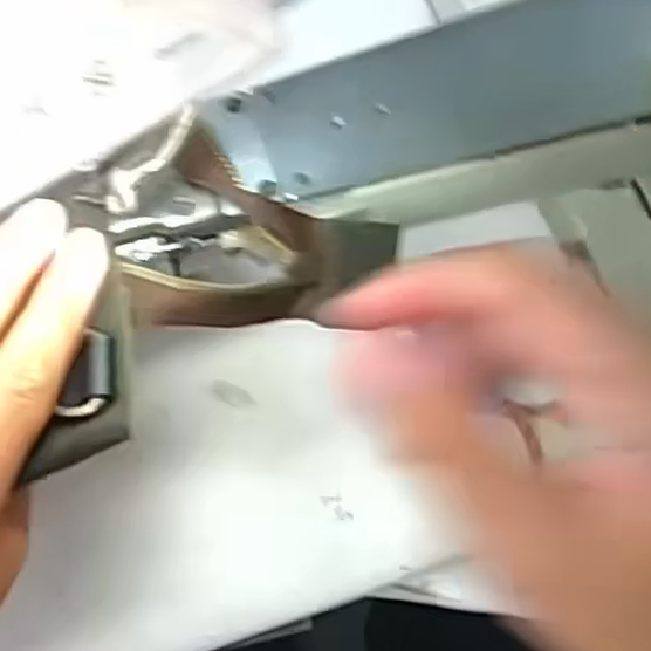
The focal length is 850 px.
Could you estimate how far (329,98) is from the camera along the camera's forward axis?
0.954 ft

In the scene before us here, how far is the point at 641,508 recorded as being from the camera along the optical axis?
0.199m

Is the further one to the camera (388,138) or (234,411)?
(234,411)

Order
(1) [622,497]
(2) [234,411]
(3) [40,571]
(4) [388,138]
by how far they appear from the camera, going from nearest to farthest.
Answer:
(1) [622,497] < (4) [388,138] < (3) [40,571] < (2) [234,411]

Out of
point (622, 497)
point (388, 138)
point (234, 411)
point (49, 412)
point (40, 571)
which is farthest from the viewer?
point (234, 411)

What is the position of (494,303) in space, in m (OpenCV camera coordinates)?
(0.039, -0.005, 0.212)

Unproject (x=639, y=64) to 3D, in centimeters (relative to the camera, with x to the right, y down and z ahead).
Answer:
(10.2, -8.5, 30.8)

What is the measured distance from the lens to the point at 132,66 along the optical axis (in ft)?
0.506

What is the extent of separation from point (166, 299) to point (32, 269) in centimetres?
4.2

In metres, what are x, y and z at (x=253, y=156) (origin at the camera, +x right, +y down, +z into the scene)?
(-0.024, -0.054, 0.279)

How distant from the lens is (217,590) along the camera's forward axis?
376 mm

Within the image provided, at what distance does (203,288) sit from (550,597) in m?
0.131

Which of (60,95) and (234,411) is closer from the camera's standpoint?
(60,95)

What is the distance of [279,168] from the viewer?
28.0 centimetres

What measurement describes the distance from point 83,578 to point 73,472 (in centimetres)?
4.8

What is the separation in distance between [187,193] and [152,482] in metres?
0.169

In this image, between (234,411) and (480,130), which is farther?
(234,411)

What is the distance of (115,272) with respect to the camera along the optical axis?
0.257m

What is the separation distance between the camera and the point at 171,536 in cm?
38.3

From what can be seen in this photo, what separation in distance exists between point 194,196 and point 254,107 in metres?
0.039

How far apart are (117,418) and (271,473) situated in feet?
0.504

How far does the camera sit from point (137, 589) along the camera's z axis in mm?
372

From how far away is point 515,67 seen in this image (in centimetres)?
29.9
